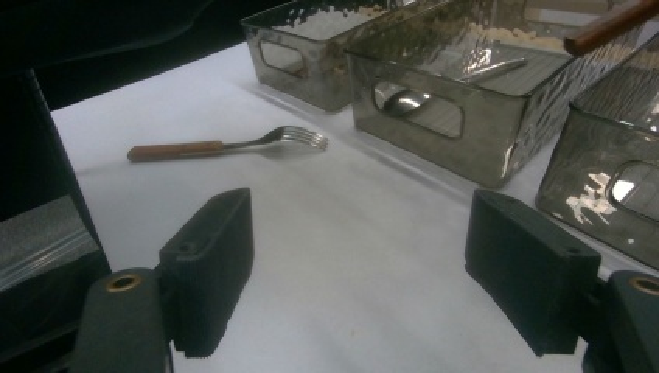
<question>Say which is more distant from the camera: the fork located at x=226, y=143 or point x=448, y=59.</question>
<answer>Point x=448, y=59 sits farther back.</answer>
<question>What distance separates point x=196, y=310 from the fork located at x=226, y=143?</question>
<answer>Just about 10.9 inches.</answer>
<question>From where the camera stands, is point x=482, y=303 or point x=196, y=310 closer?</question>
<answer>Point x=196, y=310.</answer>
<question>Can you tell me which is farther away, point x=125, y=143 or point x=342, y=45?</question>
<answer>Point x=125, y=143, by depth.</answer>
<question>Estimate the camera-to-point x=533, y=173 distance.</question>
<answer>Roughly 10.1 inches.</answer>
